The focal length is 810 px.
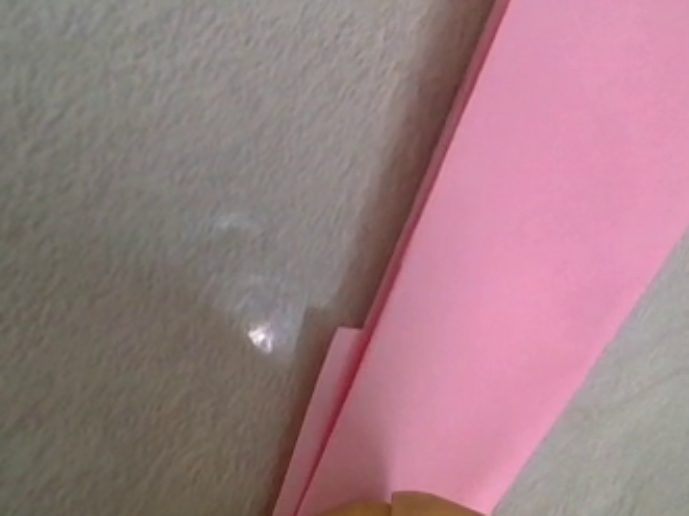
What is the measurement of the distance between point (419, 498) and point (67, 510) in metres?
0.04

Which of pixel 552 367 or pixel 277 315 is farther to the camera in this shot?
pixel 552 367

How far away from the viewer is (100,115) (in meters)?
0.06

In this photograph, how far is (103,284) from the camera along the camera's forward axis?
6.6 cm

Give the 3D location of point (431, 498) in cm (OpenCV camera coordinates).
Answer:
(1.0, 2.6, 9.0)

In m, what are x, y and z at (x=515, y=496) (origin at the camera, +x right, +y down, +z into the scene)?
(0.024, 0.033, 0.112)

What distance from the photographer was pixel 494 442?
0.10 meters

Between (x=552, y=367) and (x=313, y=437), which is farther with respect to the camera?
(x=552, y=367)

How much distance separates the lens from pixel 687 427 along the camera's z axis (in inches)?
5.58

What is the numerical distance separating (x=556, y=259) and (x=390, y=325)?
2.7 cm

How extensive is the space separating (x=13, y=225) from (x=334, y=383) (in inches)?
1.45

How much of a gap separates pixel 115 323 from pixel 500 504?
65 mm

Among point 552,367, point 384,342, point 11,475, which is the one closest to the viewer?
point 11,475

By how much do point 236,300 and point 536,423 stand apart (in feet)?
0.17

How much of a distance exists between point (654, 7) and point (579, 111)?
0.059ft

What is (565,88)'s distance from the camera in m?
0.09

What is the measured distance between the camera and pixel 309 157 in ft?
0.24

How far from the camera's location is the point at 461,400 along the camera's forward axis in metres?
0.10

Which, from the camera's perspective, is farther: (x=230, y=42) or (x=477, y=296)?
(x=477, y=296)

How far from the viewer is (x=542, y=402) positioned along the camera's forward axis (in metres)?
0.11

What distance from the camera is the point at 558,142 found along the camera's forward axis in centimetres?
9.5

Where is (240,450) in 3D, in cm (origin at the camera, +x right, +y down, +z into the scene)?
(-1.0, 1.9, 7.9)

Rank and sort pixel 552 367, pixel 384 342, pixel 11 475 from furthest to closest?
1. pixel 552 367
2. pixel 384 342
3. pixel 11 475
